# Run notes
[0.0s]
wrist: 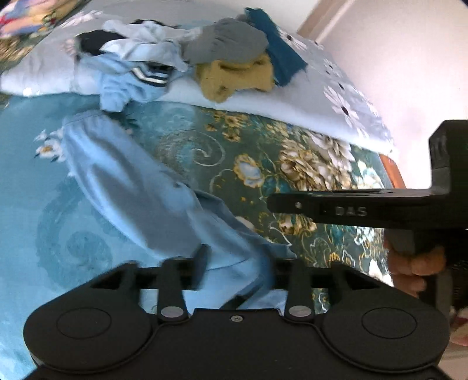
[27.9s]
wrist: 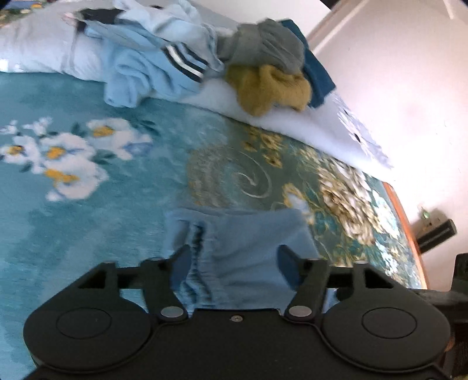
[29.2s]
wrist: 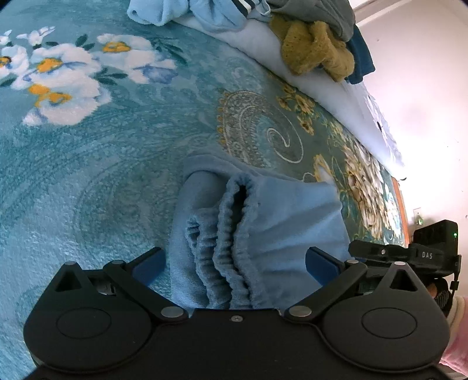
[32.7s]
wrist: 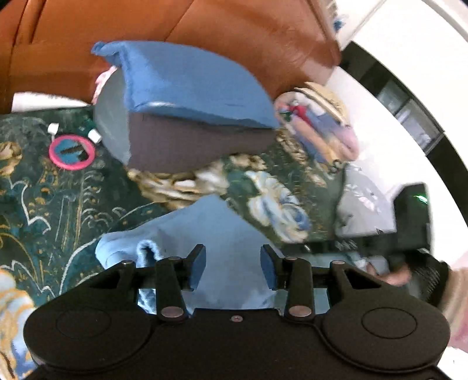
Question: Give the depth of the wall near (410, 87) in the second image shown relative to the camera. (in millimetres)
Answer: 1462

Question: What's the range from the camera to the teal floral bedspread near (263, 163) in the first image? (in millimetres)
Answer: 511

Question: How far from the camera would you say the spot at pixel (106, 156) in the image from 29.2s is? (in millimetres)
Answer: 133

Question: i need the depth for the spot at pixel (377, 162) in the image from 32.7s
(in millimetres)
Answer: 1469

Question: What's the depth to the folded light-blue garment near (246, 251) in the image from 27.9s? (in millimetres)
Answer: 230

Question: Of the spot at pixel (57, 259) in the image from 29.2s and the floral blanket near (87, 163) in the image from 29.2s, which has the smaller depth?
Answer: spot at pixel (57, 259) in the image from 29.2s

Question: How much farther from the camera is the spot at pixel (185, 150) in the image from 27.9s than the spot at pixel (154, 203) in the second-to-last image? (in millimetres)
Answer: 158

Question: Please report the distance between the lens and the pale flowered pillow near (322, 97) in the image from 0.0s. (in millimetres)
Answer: 718

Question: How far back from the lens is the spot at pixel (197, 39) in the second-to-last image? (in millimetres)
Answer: 234

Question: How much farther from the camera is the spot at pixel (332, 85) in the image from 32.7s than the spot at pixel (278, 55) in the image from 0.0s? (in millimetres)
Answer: 942

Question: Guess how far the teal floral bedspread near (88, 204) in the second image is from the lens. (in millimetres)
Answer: 191

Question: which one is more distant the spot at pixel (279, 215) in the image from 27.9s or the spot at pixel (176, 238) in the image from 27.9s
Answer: spot at pixel (279, 215) in the image from 27.9s

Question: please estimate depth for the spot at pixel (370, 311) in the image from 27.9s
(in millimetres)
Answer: 54

